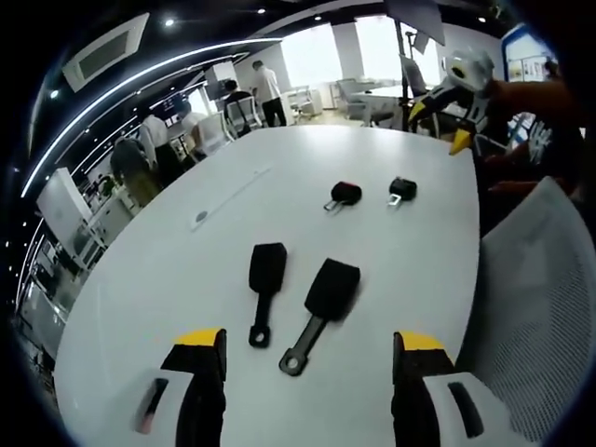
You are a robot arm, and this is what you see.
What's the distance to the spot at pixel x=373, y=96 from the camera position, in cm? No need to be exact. Its depth is about 178 cm.
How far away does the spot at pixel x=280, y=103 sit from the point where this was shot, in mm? That's 3056 mm.
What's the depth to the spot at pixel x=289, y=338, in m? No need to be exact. It's roughly 0.23 m from the lens.
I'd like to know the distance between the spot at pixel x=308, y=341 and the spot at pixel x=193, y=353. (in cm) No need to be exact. Estimated: 17 cm.
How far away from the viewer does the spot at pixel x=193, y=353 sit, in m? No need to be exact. Roughly 0.07 m.
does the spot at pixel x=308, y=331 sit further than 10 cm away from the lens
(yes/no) yes
